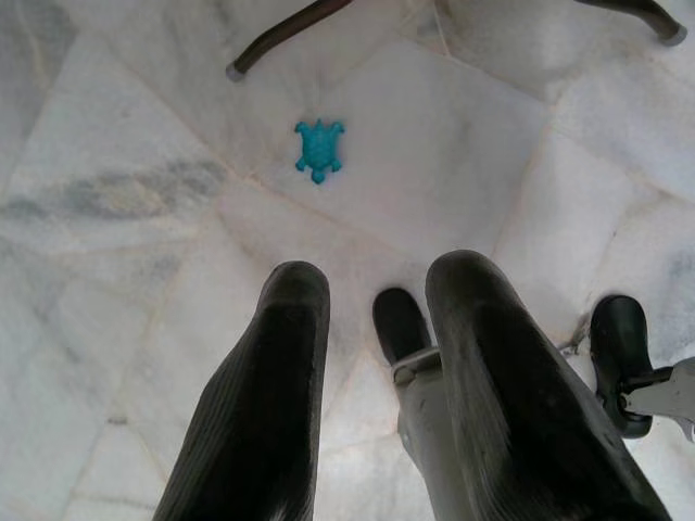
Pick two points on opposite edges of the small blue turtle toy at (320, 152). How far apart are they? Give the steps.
Physical size ≈ 9.2 cm
Edges: (320, 119), (320, 183)
Size in pixels = 183 - 119 = 64 px
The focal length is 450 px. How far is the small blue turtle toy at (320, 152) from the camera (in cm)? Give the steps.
Distance = focal length * physical size / size in pixels = 450 * 9.2 / 64 = 64.7 cm
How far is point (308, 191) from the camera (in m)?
0.655
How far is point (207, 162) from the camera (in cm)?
66.9
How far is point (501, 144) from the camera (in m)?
0.640
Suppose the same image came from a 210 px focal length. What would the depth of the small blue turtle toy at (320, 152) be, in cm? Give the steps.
Distance = focal length * physical size / size in pixels = 210 * 9.2 / 64 = 30.2 cm
